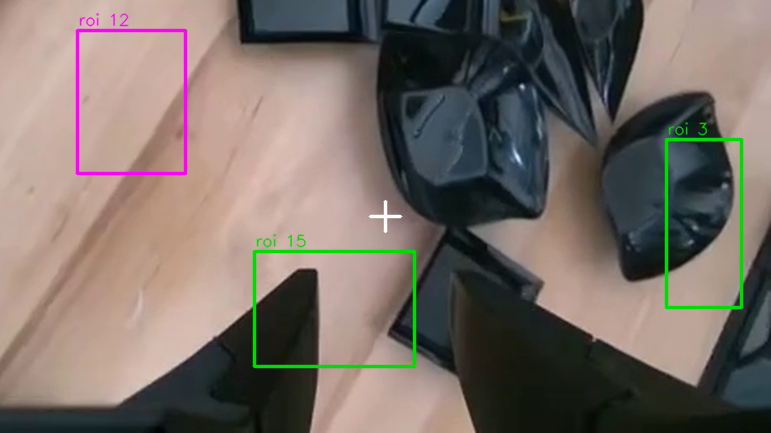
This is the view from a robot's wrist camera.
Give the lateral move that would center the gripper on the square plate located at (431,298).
35 millimetres right
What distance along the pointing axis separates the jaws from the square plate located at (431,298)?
~143 millimetres
